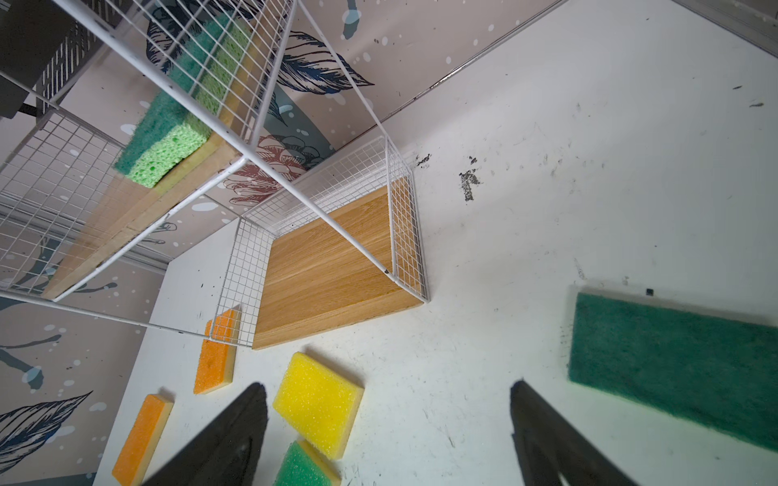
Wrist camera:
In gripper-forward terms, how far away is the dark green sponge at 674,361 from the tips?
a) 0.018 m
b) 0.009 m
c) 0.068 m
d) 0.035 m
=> c
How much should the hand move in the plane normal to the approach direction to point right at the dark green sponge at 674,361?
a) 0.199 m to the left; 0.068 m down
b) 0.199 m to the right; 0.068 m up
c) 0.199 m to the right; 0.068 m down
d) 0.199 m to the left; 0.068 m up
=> c
